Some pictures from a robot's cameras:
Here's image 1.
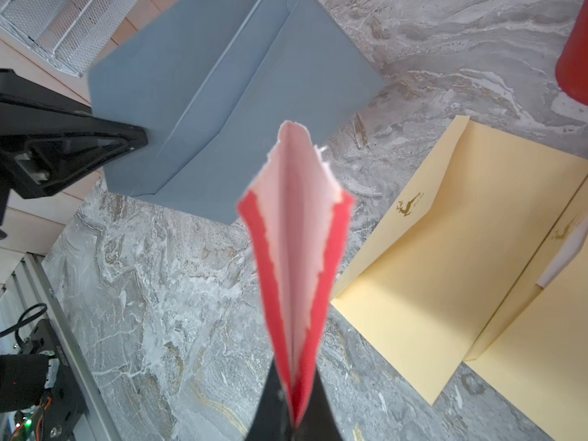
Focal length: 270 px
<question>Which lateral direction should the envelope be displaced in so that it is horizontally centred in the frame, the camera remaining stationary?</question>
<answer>Left</answer>
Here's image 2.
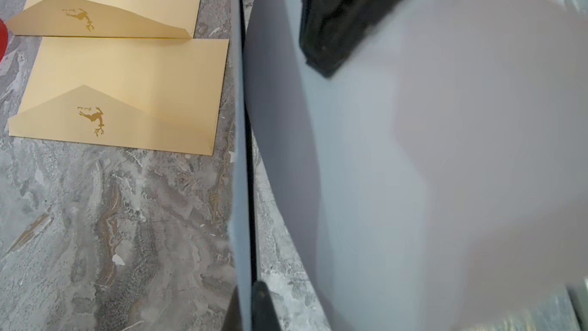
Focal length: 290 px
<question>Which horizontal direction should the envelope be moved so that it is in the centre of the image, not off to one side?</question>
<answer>Right</answer>
